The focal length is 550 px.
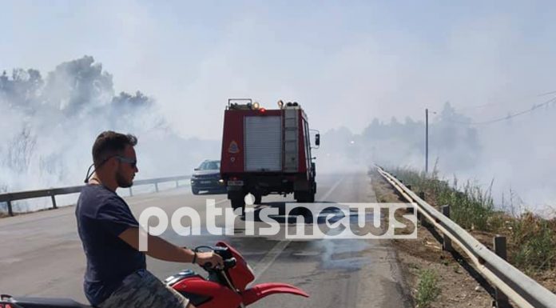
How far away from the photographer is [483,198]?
510 inches

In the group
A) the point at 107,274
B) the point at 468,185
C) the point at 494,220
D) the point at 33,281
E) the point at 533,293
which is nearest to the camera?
the point at 107,274

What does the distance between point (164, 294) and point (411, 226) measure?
989 cm

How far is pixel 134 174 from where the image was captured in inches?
125

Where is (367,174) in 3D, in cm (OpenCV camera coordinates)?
(765, 178, 4703)

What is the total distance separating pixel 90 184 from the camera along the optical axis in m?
3.00

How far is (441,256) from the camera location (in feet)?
28.9

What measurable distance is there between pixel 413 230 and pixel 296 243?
9.22ft

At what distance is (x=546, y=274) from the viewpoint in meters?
7.21

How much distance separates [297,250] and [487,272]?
14.6 feet

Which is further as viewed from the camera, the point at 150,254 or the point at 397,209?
the point at 397,209

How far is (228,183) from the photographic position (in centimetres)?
1533

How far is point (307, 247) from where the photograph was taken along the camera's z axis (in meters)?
9.95

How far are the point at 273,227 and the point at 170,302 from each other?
32.0 ft

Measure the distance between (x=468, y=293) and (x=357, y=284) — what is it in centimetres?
135

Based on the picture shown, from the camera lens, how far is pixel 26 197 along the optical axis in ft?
61.6

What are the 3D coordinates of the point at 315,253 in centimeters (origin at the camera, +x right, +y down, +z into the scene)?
(65, 170, 938)

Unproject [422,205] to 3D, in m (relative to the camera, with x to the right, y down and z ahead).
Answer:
(2.78, 0.98, 10.51)

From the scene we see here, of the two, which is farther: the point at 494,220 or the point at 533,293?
the point at 494,220

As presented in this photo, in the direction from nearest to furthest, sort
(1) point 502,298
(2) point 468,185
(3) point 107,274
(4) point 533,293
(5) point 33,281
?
(3) point 107,274, (4) point 533,293, (1) point 502,298, (5) point 33,281, (2) point 468,185

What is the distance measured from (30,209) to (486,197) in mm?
21517

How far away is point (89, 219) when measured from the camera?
2.86 metres

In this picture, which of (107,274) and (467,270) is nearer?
(107,274)
